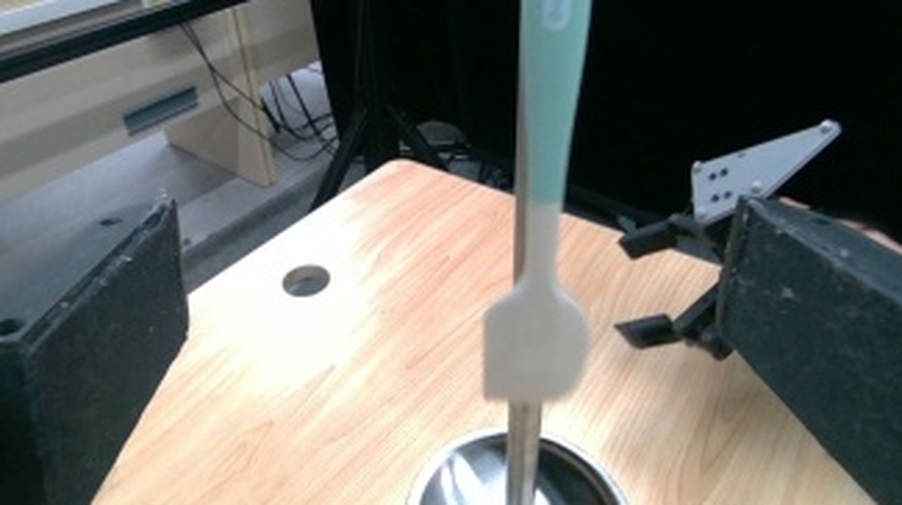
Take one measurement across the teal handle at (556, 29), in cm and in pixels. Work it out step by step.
Physical size ~ 1.7 cm
Edge pixels: (521, 27), (585, 31)
Apparent size = sqrt((585 - 521)**2 + (31 - 27)**2) = 64 px
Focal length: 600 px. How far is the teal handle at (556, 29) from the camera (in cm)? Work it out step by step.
Depth = focal length * physical size / apparent size = 600 * 1.7 / 64 = 15.9 cm
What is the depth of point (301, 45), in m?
1.85
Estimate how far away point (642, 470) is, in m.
0.42
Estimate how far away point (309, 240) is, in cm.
67.0
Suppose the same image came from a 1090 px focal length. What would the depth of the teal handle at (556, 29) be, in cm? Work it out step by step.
Depth = focal length * physical size / apparent size = 1090 * 1.7 / 64 = 29.0 cm
